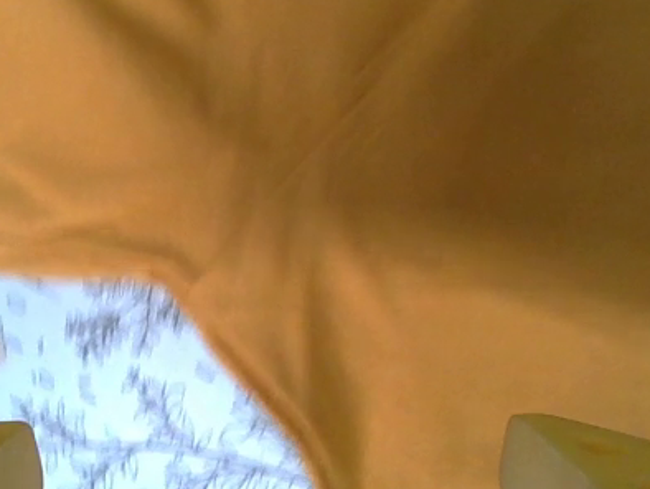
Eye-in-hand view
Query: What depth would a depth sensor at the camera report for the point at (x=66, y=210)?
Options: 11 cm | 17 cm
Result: 17 cm
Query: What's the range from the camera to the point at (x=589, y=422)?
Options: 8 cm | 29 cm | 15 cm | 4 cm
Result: 15 cm
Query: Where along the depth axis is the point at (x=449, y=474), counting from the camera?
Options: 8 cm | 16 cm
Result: 16 cm
